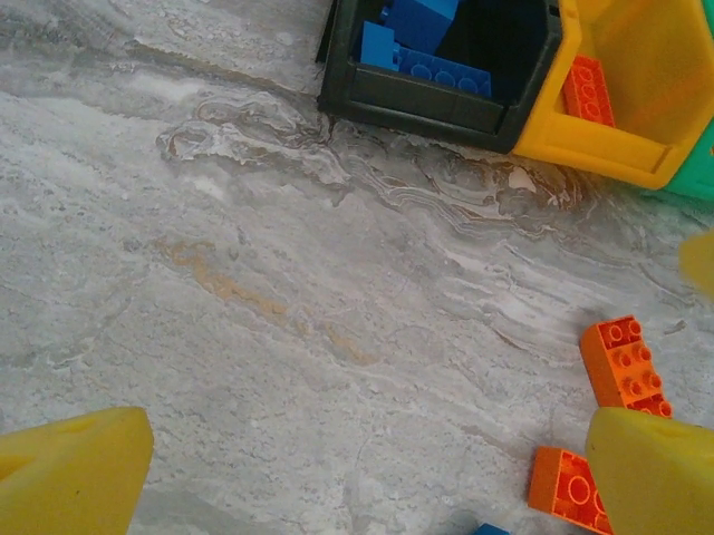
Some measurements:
L/R of the black bin at (504, 38) w.r.t. gripper: right
the black bin at (504, 38) vertical displacement from gripper boresight, wrist camera (centimeters): up by 8
tool tip to the blue brick at (420, 22) along axis (centimeters): 25
fingertips to the orange brick at (616, 353) along approach axis (centimeters): 14
Vertical gripper aim correction toward the blue brick at (420, 22) (wrist cam): up
the blue brick at (420, 22) L-R distance from jaws (centimeters): right by 3
